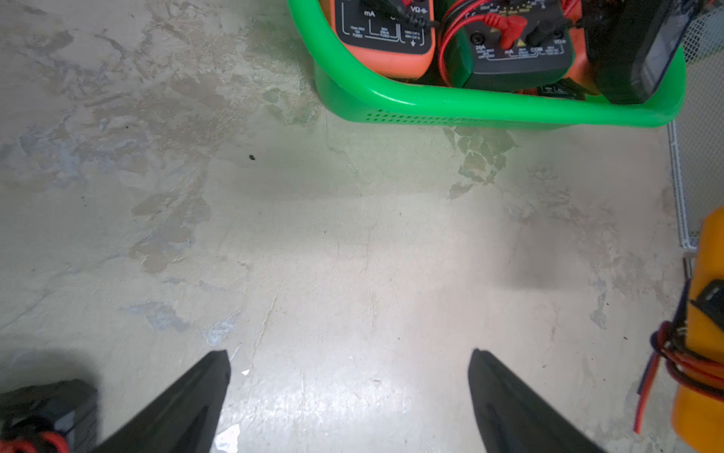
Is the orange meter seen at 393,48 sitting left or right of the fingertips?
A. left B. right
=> B. right
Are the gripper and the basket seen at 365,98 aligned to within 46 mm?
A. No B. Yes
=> A. No
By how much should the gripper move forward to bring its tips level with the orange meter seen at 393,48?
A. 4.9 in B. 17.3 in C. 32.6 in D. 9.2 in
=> A. 4.9 in
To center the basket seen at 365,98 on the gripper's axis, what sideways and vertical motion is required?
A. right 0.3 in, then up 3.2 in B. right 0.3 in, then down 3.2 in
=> A. right 0.3 in, then up 3.2 in
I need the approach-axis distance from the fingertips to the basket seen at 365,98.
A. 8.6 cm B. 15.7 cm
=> A. 8.6 cm
